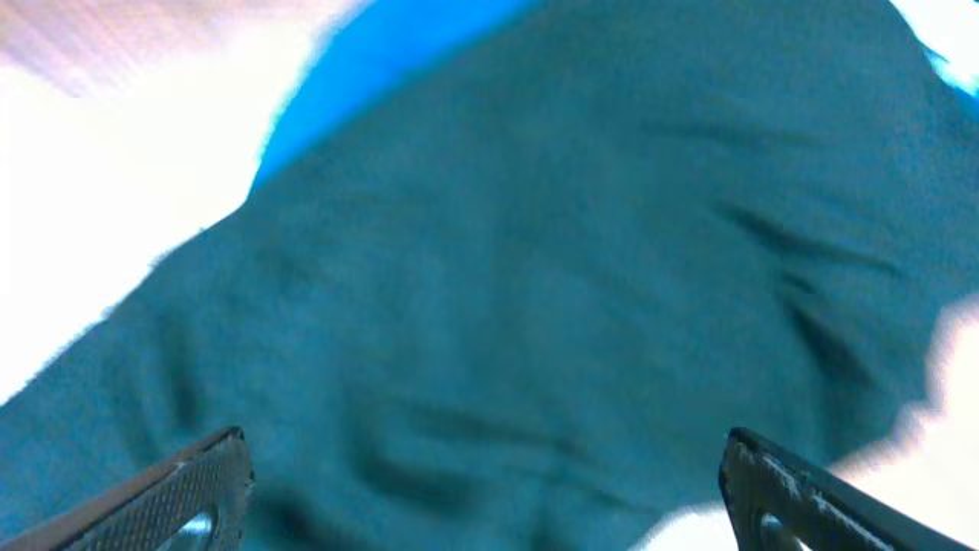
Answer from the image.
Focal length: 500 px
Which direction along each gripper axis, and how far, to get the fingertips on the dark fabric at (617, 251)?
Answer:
right: 0.064 m, then down: 0.026 m, then forward: 0.159 m
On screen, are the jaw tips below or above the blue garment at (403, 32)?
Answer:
below
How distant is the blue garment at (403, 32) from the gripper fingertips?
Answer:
0.225 m
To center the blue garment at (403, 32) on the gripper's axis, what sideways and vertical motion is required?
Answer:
left: 0.044 m, then up: 0.073 m
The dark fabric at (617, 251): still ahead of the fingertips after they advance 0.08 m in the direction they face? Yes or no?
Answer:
yes
